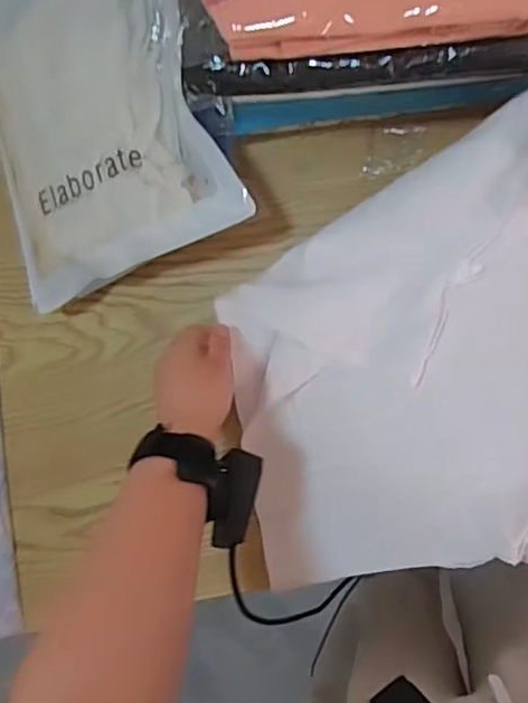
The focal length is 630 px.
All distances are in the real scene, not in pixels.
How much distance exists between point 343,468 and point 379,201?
0.240 metres

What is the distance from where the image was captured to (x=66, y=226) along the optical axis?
56.8cm

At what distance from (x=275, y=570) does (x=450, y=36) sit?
1.489 feet

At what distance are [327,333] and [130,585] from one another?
28.5cm

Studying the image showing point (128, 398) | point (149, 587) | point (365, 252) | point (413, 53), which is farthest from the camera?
point (128, 398)

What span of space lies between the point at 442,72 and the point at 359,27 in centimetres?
6.6

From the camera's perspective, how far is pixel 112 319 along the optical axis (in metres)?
0.629

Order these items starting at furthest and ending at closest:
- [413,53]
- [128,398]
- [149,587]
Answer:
1. [128,398]
2. [413,53]
3. [149,587]

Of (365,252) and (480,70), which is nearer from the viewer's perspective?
(480,70)

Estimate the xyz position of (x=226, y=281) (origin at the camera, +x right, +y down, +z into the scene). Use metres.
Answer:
(-0.030, -0.063, 0.607)

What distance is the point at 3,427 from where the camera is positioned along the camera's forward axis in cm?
65.4

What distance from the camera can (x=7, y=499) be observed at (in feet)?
2.125

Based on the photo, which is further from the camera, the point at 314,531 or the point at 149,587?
the point at 314,531

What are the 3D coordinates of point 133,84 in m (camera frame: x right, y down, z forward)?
(-0.102, -0.216, 0.557)

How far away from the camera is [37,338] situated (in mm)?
639

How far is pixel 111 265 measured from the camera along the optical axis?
0.561 metres

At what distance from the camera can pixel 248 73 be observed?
0.481 meters

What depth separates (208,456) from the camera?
447mm

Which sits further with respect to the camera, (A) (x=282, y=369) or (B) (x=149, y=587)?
(A) (x=282, y=369)

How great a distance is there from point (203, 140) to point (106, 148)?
0.081 metres

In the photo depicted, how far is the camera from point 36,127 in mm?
574

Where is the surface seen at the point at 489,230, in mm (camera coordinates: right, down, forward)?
(190, -99, 516)

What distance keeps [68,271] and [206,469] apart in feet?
0.792
